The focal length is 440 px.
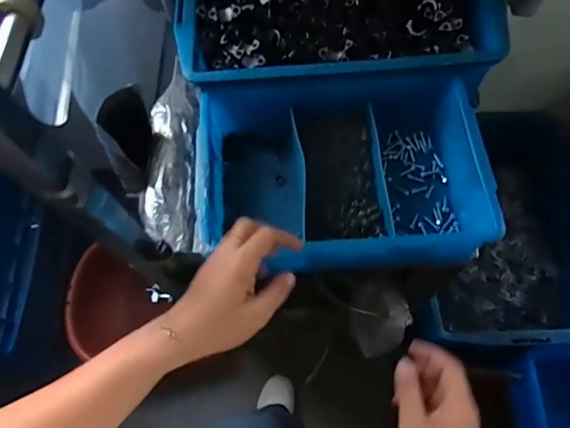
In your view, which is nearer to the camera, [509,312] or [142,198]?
[142,198]

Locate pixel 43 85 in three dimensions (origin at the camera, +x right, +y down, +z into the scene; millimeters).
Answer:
(-240, -127, 439)

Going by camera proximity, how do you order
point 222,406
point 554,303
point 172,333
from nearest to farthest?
point 172,333, point 554,303, point 222,406

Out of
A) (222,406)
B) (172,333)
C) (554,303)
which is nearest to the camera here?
(172,333)

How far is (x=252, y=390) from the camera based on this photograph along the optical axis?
135.9 centimetres

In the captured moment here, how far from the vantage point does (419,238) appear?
1.663 feet

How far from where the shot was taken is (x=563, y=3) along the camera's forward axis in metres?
1.12

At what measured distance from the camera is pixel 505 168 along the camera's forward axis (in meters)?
1.35

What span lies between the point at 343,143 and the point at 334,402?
0.96 meters

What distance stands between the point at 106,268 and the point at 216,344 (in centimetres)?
122.7

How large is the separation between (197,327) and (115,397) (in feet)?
0.26

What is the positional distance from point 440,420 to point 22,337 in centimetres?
111.0

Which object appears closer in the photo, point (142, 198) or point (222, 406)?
point (142, 198)

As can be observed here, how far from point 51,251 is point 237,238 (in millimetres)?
1095

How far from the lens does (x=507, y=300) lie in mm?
1240

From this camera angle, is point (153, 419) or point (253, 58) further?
point (153, 419)

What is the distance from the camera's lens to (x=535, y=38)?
1.19m

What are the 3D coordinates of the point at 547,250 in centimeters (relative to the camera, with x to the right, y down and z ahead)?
(74.5, 10.3, 125.4)

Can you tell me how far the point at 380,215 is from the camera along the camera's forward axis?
1.813 feet

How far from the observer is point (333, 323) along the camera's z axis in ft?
4.43

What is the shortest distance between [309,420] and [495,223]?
102.8 centimetres

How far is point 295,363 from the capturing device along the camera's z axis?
53.49 inches

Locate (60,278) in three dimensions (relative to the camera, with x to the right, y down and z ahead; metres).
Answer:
(-0.680, 0.196, 1.335)
